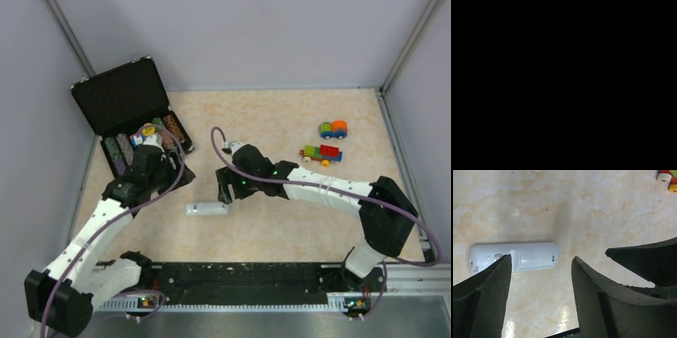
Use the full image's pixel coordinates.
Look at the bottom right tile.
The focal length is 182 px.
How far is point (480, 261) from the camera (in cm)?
24.5
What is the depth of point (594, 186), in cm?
34.1
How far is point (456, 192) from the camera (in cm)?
23.2
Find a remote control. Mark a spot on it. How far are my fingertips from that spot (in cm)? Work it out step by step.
Where the fingertips would meet: pixel (540, 261), depth ≈ 14.9 cm
Remote control: pixel (527, 258), depth ≈ 27.8 cm
Ahead = object depth - fingertip depth = 27.8 - 14.9 = 12.9 cm
Right of the fingertips ≈ -2.0 cm
Down from the fingertips ≈ 1.3 cm
Distance = √(ahead² + right² + down²) = √(12.9² + (-2.0)² + 1.3²) = 13.1 cm
